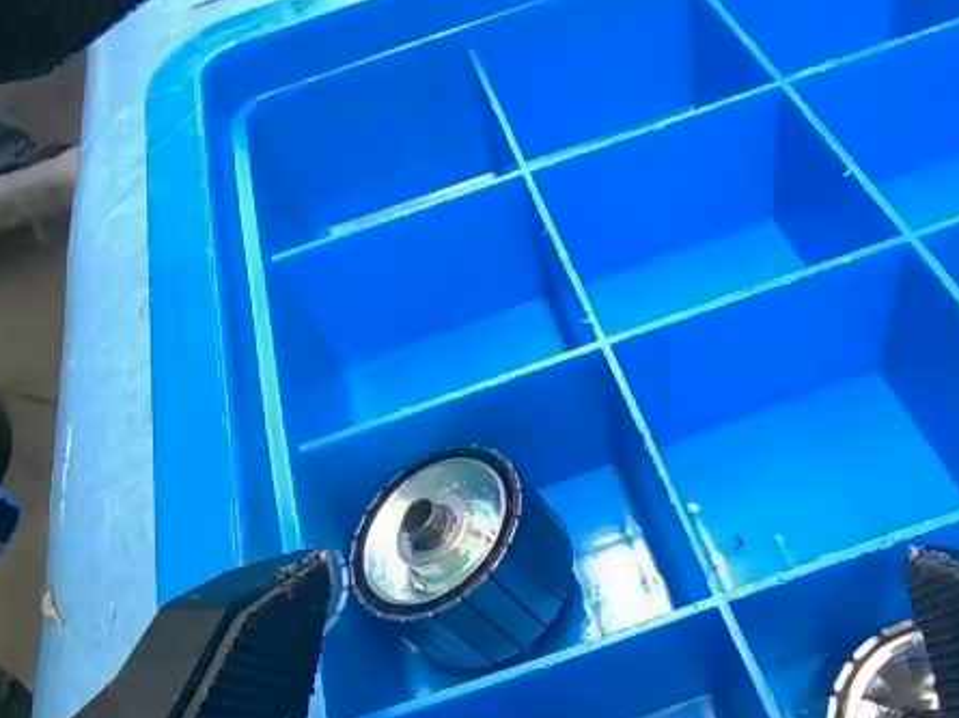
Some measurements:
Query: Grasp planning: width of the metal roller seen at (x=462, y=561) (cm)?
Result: Around 3.7 cm across.
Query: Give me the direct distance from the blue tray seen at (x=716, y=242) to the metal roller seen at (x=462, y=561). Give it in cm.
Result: It comes to 10.6 cm.
